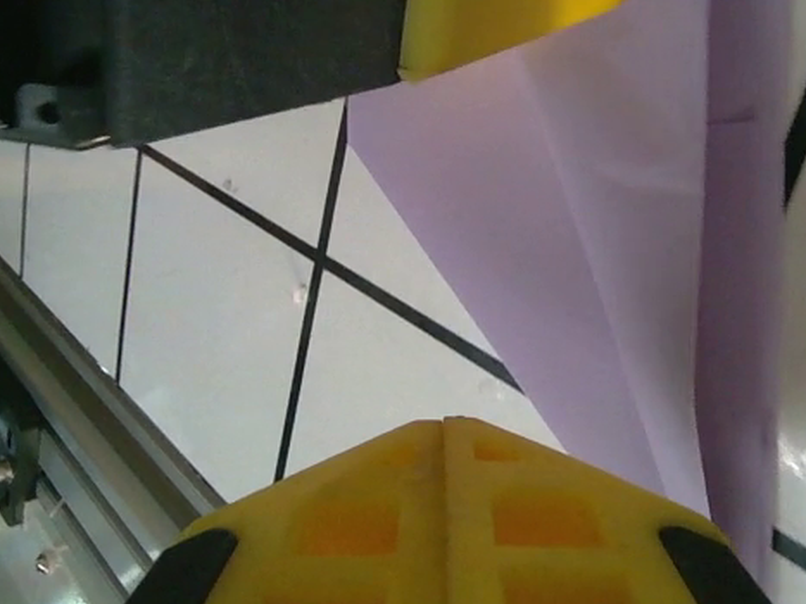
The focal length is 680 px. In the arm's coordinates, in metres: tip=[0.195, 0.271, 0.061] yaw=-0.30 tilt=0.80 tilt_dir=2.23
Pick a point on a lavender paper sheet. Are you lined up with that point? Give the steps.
Lavender paper sheet: pixel (541, 168)
Spot straight below the gripper: (610, 373)
Gap right in the image ≈ -0.013 m
Gap up in the image ≈ 0.040 m
Image right, in the arm's axes = (cos(yaw), sin(yaw)) = (cos(-0.30), sin(-0.30)) = (0.955, -0.296)
Image up, in the arm's axes = (-sin(yaw), cos(yaw)) = (0.296, 0.955)
Move = gap right × image right + gap up × image up = -0.013 × (0.955, -0.296) + 0.040 × (0.296, 0.955) = (-0.001, 0.042) m
Target = tip + move = (0.195, 0.271) + (-0.001, 0.042) = (0.194, 0.313) m
Distance to move = √((-0.001)² + 0.042²) = 0.042 m
Lined up (within 0.02 m)? 0.042 ≥ 0.02, so no
